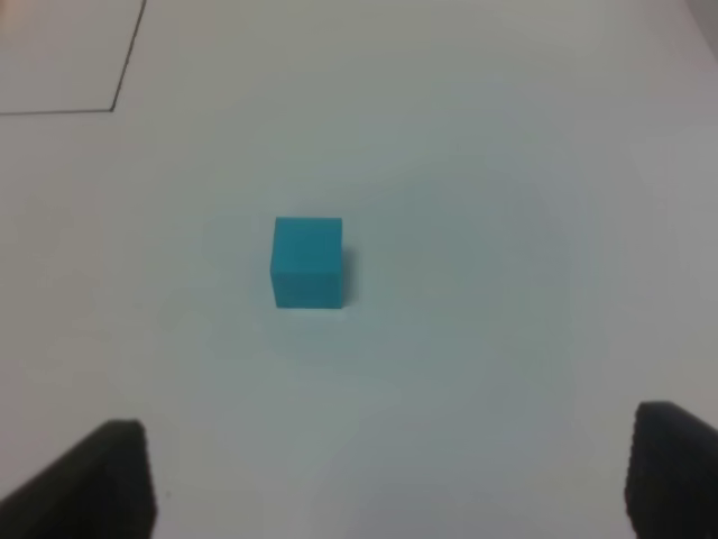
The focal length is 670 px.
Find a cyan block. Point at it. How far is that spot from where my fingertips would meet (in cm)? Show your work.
Where the fingertips would meet: at (382, 447), depth ≈ 12.0 cm
Cyan block: at (305, 272), depth ≈ 35.5 cm
Forward = object depth - fingertip depth = 35.5 - 12.0 = 23.5 cm
Right of the fingertips ≈ -3.1 cm
Down from the fingertips ≈ -3.2 cm
Straight-line distance = √(forward² + right² + down²) = √(23.5² + (-3.1)² + (-3.2)²) = 23.9 cm
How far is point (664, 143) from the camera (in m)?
0.471
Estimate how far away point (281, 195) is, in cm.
44.9
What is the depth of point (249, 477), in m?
0.327
